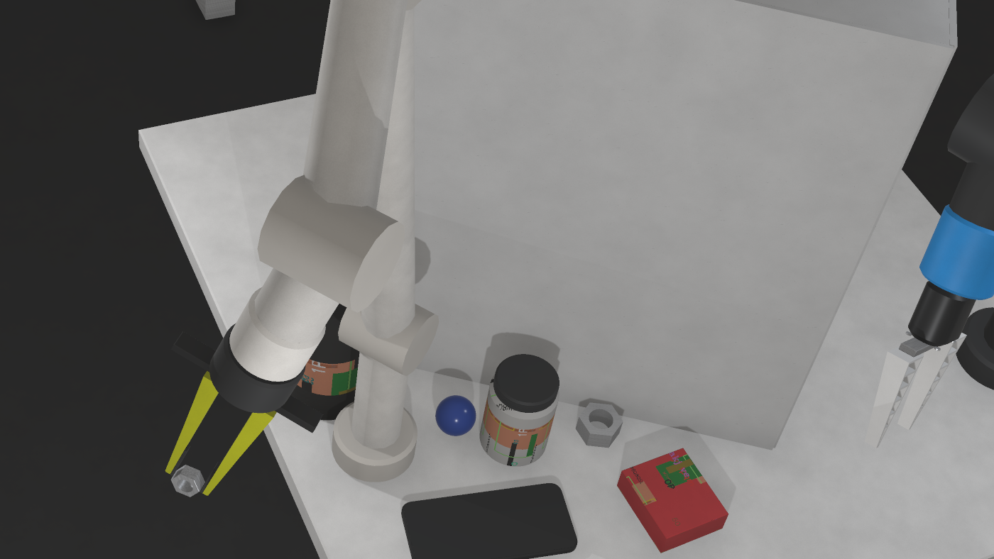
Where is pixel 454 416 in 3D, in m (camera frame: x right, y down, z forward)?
(-0.041, 0.132, 1.511)

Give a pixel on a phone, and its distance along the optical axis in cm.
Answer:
(490, 525), 146.6 cm

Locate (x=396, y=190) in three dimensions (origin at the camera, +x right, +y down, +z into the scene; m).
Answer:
(-0.075, -0.066, 1.170)

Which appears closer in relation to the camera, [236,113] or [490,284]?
[490,284]

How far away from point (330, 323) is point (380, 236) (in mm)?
511

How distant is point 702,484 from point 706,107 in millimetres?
410

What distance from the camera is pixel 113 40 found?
9.719ft

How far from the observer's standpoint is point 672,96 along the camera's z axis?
1273 millimetres

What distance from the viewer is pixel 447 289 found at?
1492mm

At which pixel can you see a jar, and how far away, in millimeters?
(520, 410), 1455 millimeters

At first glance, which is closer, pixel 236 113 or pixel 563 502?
pixel 563 502

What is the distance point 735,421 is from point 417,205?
0.398 metres

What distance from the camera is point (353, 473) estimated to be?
1482mm

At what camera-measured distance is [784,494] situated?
5.070ft

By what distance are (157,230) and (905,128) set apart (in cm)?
167.1

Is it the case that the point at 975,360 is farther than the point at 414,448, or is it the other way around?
the point at 975,360

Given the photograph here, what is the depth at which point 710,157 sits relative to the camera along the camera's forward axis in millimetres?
1313

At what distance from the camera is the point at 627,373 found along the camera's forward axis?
153.4 centimetres

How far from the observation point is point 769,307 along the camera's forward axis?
1.430 meters
